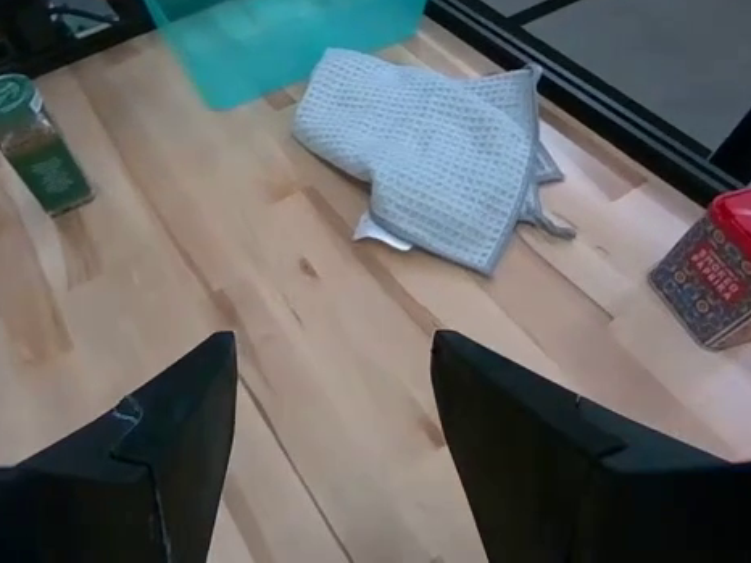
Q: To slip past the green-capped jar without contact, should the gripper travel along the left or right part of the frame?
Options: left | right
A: right
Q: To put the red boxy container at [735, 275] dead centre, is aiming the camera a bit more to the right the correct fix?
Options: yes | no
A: yes
